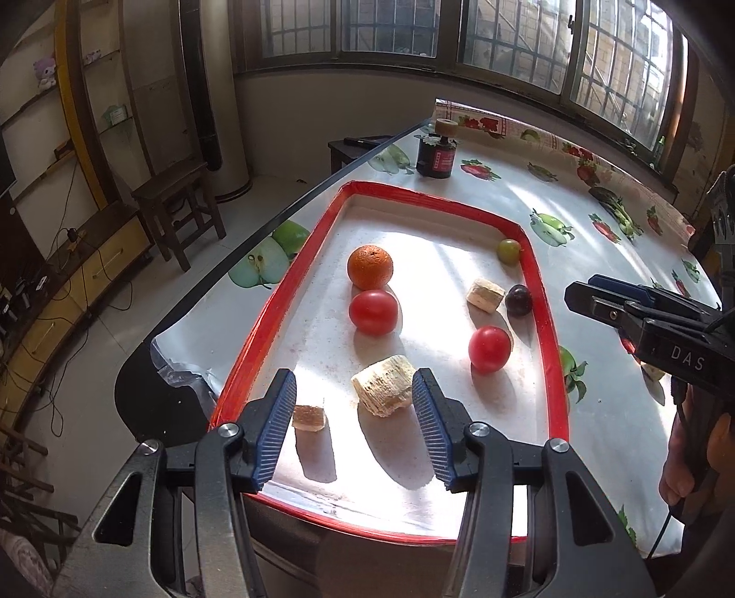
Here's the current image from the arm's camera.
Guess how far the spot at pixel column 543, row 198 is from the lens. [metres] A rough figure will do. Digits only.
0.4
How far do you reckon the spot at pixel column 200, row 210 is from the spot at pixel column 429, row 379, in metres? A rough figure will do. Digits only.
1.7
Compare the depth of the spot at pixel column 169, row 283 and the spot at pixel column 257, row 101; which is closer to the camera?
spot at pixel column 169, row 283
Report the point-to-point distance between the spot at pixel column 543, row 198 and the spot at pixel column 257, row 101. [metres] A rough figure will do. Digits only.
1.9
